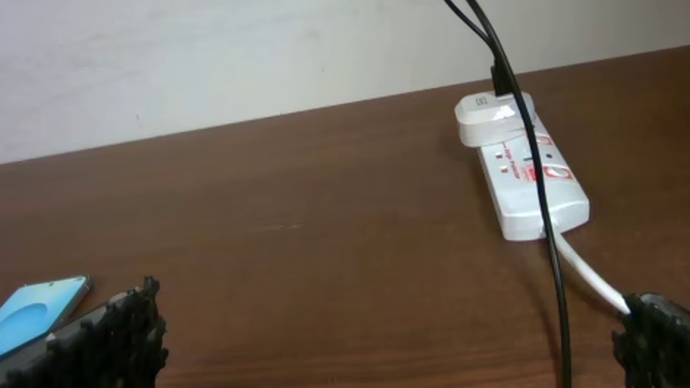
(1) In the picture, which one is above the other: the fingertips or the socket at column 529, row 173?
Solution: In the picture, the socket at column 529, row 173 is above the fingertips.
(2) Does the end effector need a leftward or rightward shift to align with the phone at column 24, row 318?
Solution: Left for the phone at column 24, row 318.
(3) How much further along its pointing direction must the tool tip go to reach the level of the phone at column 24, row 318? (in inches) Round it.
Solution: Still 8 inches.
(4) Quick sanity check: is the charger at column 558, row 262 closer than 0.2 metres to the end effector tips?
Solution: No.
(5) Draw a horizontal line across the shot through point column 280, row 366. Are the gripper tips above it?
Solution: Yes.
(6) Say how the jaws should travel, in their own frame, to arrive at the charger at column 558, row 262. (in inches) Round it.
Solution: Go 4 inches right, 5 inches down and 7 inches forward.
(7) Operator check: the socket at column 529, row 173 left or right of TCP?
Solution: I'd say right.
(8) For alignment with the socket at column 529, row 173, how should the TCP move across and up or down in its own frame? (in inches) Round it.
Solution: To line the gripper up with the socket at column 529, row 173 in its own frame, it should move 4 inches right and 4 inches down.
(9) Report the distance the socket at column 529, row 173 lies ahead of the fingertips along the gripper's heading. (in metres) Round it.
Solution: Approximately 0.26 metres.
